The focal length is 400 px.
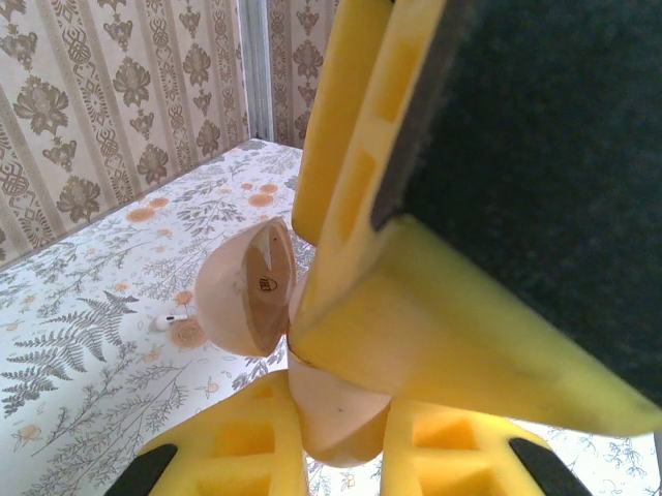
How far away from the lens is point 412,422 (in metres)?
0.068

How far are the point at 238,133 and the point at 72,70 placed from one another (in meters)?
0.372

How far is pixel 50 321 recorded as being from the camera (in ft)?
1.407

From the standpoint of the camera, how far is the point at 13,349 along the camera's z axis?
398mm

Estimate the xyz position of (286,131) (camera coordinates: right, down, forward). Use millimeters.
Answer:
(-109, -263, 906)

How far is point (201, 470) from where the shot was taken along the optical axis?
57 mm

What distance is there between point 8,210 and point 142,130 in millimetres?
229

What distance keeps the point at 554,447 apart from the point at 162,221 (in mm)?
550

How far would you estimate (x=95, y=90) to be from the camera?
0.571 m

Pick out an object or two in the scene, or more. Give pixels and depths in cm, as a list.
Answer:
- white earbud [166, 321]: 43.4 cm
- tan charging case [246, 295]: 7.1 cm

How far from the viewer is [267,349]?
0.254 ft

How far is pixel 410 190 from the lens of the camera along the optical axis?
0.088ft

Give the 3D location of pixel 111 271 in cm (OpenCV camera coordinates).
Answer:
(-27.9, 2.8, 50.1)

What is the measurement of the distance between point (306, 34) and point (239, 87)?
177 millimetres

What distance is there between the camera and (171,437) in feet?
0.209

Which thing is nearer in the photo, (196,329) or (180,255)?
(196,329)

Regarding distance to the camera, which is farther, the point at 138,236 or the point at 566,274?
the point at 138,236

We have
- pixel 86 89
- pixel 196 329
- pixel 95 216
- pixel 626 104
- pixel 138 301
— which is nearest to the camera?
pixel 626 104
